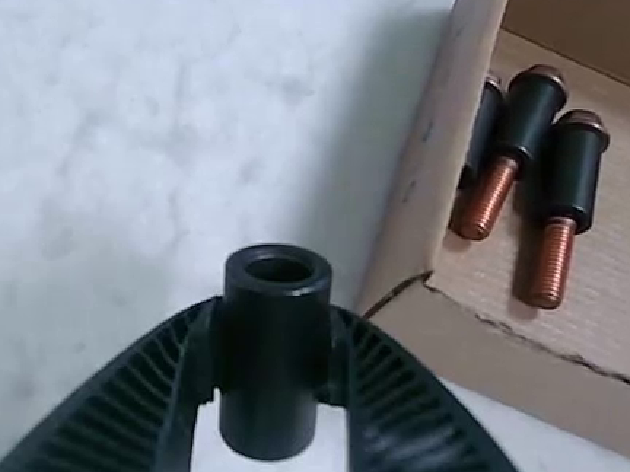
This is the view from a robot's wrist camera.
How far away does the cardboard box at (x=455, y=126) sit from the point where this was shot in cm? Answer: about 17.4 centimeters
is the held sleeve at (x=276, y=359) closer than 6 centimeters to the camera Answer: no
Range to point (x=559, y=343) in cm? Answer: about 20.7 centimeters
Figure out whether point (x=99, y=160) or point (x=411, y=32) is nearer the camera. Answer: point (x=99, y=160)
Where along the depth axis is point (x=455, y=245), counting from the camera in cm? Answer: about 21.2 centimeters
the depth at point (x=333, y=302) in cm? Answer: about 19.5 centimeters
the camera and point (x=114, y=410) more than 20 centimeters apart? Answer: no
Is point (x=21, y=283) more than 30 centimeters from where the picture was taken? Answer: no
